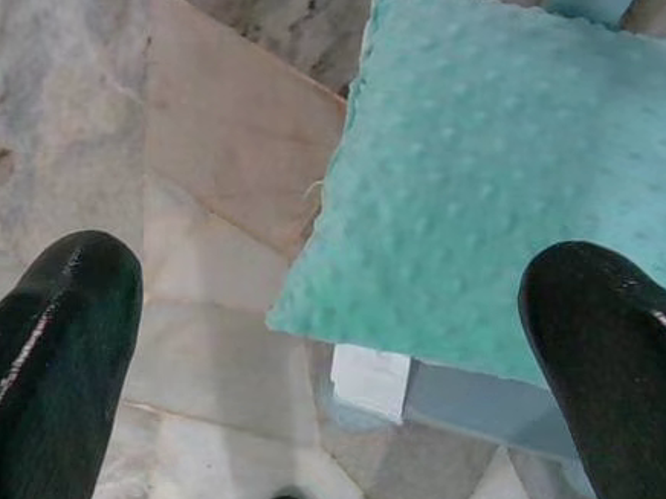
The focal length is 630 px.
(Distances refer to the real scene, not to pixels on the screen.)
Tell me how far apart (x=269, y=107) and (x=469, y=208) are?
0.482 metres

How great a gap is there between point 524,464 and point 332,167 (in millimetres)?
495

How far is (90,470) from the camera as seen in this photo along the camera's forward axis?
0.082m

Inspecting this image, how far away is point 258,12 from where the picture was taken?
822 mm

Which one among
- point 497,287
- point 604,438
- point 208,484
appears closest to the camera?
point 604,438

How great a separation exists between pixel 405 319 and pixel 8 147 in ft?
2.042

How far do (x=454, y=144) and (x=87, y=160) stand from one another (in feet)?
1.795

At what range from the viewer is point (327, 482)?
701 mm

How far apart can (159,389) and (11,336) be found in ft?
2.228

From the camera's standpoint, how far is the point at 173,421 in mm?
701

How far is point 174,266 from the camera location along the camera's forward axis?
0.740m

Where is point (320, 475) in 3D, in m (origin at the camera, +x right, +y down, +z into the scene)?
(-0.016, 0.251, 0.699)

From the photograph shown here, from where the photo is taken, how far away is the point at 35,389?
0.064m

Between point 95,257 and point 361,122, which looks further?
point 361,122

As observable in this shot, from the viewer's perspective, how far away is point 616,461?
8.2 cm

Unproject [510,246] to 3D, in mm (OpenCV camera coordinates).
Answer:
(102, -2, 365)

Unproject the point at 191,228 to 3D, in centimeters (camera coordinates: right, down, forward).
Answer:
(-17.4, -2.5, 75.1)

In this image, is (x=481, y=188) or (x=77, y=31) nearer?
(x=481, y=188)

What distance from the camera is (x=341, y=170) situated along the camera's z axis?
0.382 metres

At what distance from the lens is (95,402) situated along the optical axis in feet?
0.262

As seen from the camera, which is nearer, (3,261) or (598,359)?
(598,359)

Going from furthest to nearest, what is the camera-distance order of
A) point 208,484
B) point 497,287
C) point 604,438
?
point 208,484, point 497,287, point 604,438
